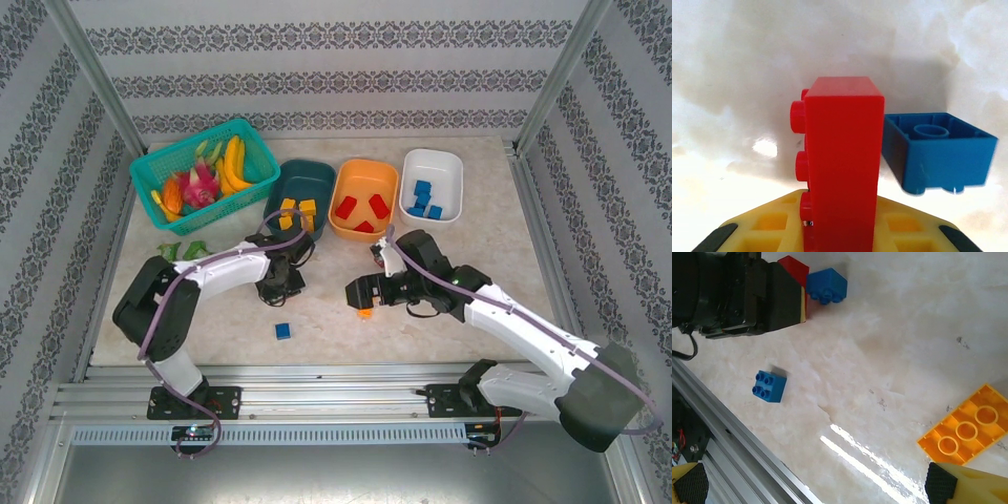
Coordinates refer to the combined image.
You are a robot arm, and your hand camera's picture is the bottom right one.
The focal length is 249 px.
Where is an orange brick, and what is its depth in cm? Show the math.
Location: (970, 430)
Opposite edges: (933, 460), (1007, 399)
Apparent size = √((1007 − 933)² + (460 − 399)²) = 96 px
Actual size ≈ 6.2 cm
Distance = focal length × actual size ÷ apparent size = 249 × 6.2 ÷ 96 = 16.1 cm
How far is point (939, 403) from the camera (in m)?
0.199
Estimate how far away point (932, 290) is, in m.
0.211
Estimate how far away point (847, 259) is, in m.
0.266
